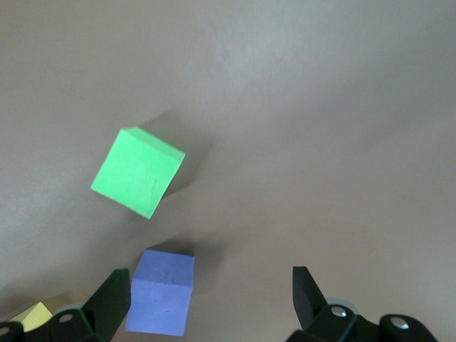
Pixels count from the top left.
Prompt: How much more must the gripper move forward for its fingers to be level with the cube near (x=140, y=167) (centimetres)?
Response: 8.8 centimetres

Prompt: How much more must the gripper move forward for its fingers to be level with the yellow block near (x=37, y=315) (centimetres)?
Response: 14.0 centimetres

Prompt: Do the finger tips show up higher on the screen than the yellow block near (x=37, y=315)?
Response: yes

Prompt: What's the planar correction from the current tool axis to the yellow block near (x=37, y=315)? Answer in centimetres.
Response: 20.9 centimetres to the left; 12.2 centimetres down

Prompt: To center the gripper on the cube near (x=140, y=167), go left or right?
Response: left

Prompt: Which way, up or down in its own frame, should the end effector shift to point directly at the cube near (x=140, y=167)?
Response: up

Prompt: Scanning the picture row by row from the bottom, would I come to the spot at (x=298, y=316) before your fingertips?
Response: yes

